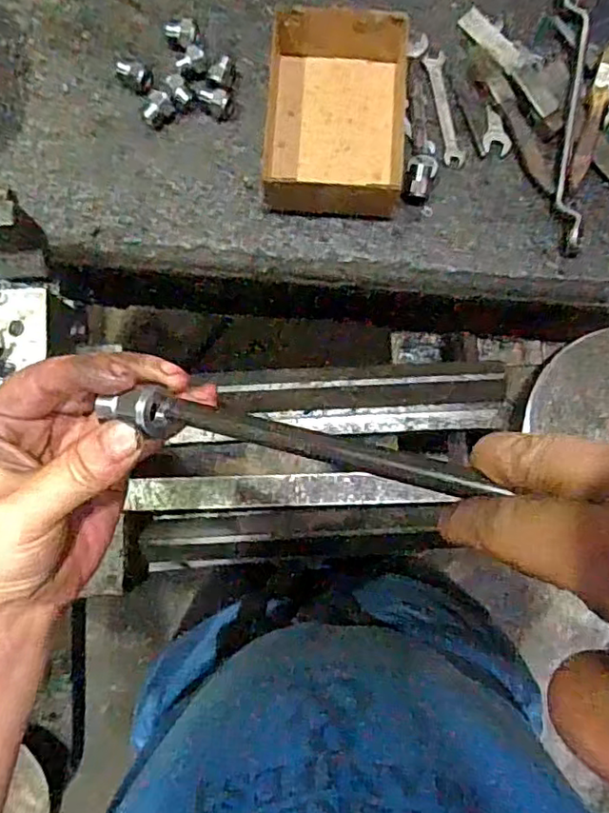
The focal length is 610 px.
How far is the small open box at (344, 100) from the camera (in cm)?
52.9
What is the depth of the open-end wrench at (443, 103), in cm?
55.5
